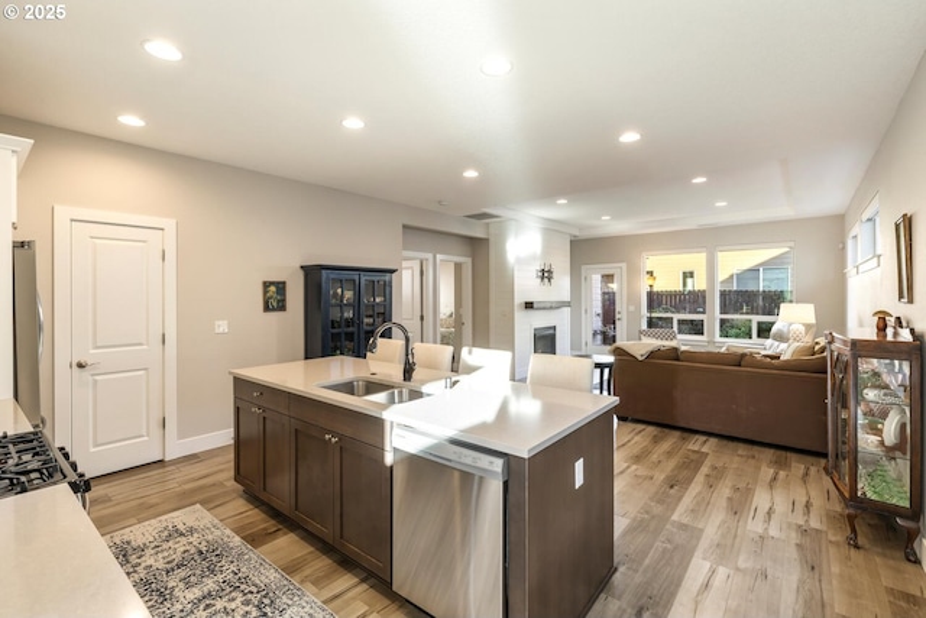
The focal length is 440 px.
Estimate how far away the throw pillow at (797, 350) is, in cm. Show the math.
Opposite edges: (782, 354), (813, 350)
Real size ≈ 31.0 cm
Size in the image = √((813 − 782)² + (354 − 350)²) = 31 px
Depth = focal length × real size / size in the image = 440 × 31.0 / 31 = 440.0 cm
